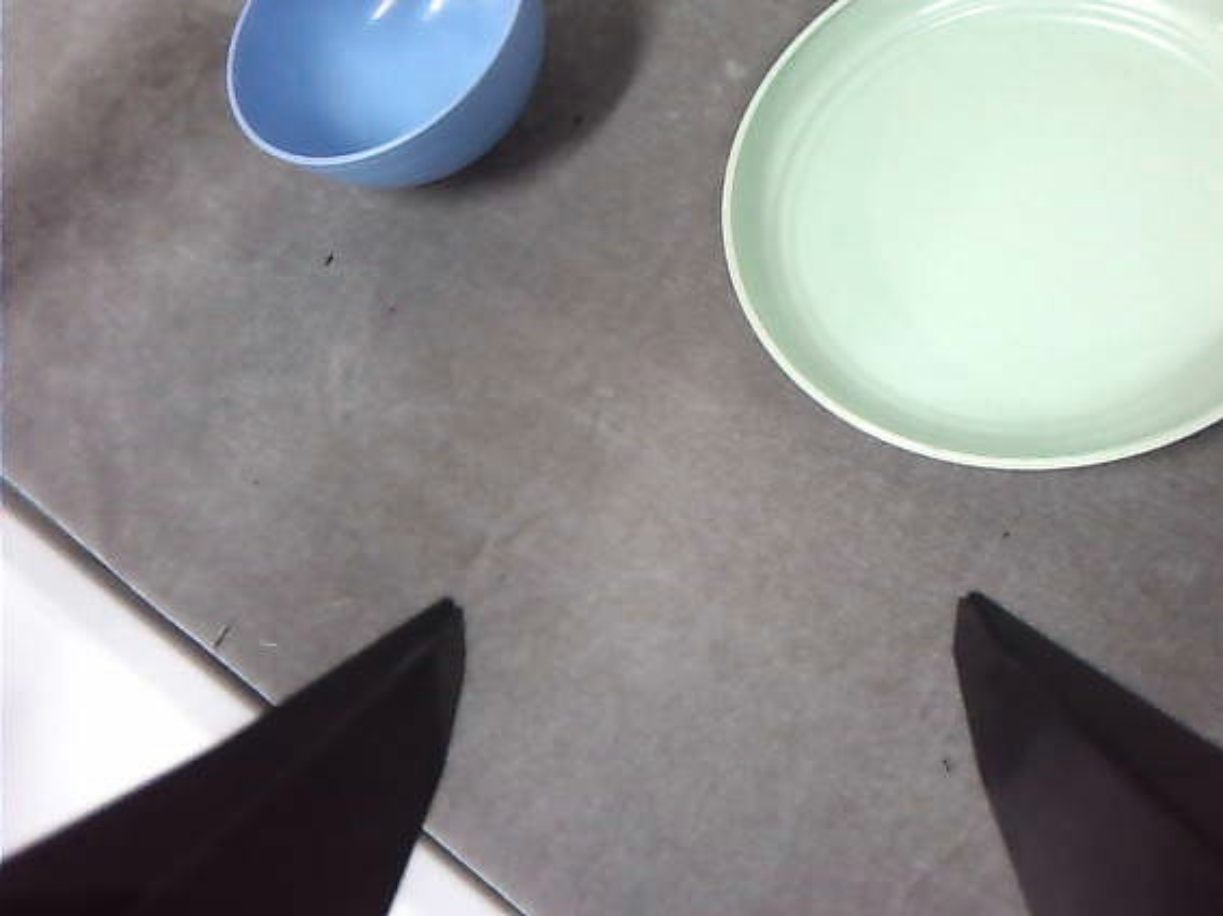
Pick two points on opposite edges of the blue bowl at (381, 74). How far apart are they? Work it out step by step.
Actual span: about 12.6 cm
Opposite edges: (236, 32), (543, 32)
Span in the image = 543 - 236 = 307 px
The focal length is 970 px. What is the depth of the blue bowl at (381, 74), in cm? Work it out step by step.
Distance from the camera = focal length * actual span / span in the image = 970 * 12.6 / 307 = 39.8 cm
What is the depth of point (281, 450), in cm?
39.2
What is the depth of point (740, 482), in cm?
33.7
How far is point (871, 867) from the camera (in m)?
0.287
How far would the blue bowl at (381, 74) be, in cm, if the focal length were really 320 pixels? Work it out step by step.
Distance from the camera = focal length * actual span / span in the image = 320 * 12.6 / 307 = 13.1 cm
